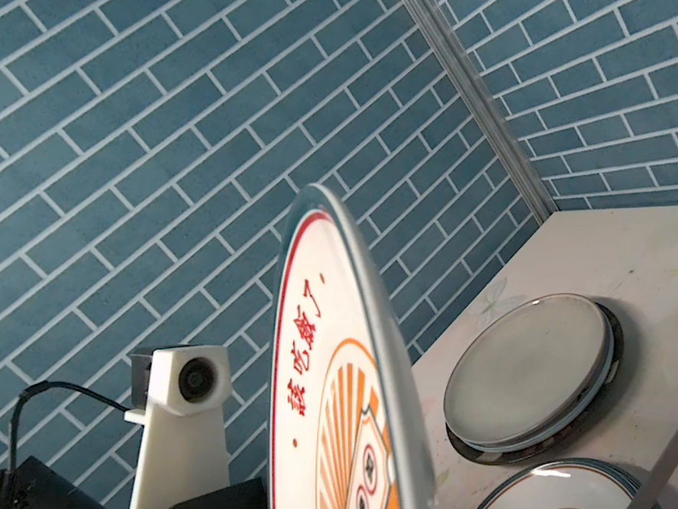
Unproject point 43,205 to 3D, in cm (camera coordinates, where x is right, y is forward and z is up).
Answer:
(-35.8, 73.1, 5.4)

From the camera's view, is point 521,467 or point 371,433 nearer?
point 371,433

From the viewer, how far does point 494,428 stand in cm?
50.7

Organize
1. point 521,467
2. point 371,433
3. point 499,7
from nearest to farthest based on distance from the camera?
1. point 371,433
2. point 521,467
3. point 499,7

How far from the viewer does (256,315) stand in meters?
0.80

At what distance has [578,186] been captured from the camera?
83.1 cm

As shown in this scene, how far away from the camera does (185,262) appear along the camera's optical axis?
30.59 inches

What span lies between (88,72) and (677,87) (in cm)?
73.6

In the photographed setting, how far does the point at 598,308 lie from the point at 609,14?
33.3 centimetres

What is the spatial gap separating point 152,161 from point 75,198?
0.334ft

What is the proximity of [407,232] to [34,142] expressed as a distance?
0.51 m

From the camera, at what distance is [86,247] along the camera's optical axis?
29.28 inches

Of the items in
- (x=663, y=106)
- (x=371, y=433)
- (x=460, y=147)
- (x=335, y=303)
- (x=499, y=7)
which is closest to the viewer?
(x=371, y=433)

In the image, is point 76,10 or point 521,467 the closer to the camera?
point 521,467

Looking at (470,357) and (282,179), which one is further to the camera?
(282,179)

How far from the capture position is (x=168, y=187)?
0.77m

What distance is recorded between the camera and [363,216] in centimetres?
84.7

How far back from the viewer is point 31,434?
73.2cm

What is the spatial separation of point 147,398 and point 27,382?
55.8cm

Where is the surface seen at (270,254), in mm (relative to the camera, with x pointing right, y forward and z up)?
(-93, 809, -4)

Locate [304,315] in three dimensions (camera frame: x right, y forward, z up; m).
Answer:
(-0.010, 0.182, -0.020)

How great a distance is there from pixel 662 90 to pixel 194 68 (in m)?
0.62

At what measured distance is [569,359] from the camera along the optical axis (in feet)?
1.66
